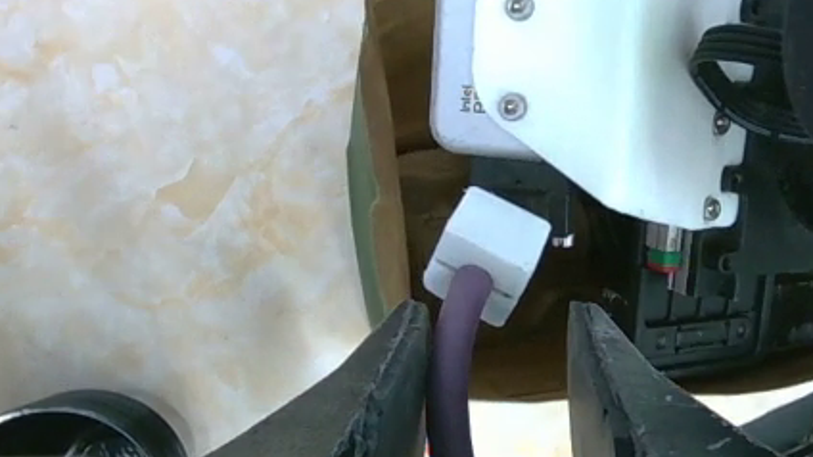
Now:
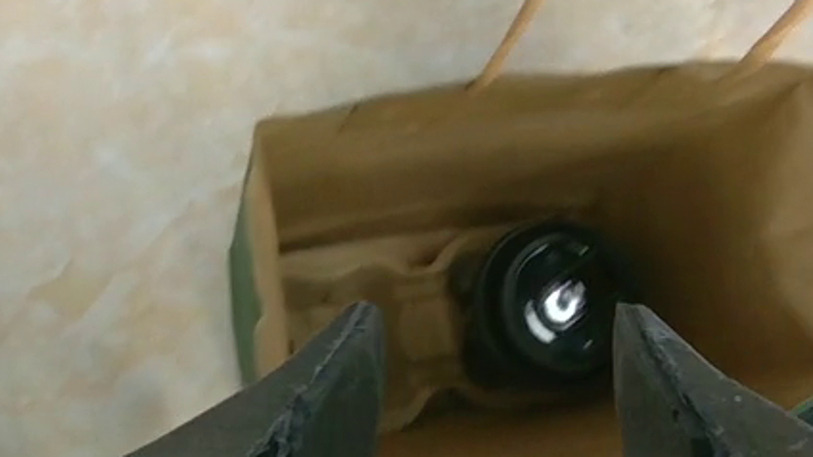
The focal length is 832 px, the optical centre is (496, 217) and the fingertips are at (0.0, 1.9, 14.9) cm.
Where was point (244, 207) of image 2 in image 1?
[357, 103]
